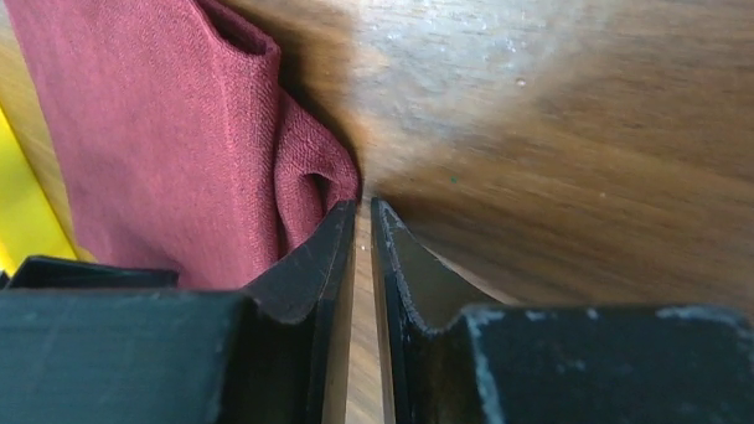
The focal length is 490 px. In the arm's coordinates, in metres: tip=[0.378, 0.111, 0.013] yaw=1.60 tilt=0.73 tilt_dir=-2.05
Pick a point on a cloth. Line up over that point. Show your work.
Cloth: at (199, 174)
Spot straight below the gripper: (365, 207)
Error right in the picture ≈ -0.093 m
Error up in the picture ≈ -0.026 m (as if seen from straight overhead; perspective puts the point's pixel above the landing spot)
Picture right, in the arm's axes = (cos(yaw), sin(yaw)) = (cos(1.60), sin(1.60)) = (-0.029, 1.000)
Picture up, in the arm's axes = (-sin(yaw), cos(yaw)) = (-1.000, -0.029)
Move = error right * picture right + error up * picture up = -0.093 * (-0.029, 1.000) + (-0.026) * (-1.000, -0.029) = (0.029, -0.092) m
Target = tip + move = (0.378, 0.111) + (0.029, -0.092) = (0.407, 0.019) m
Length of the move = sqrt(0.029^2 + (-0.092)^2) = 0.096 m
Lined up before the move (within 0.02 m)? 0.096 >= 0.02, so no
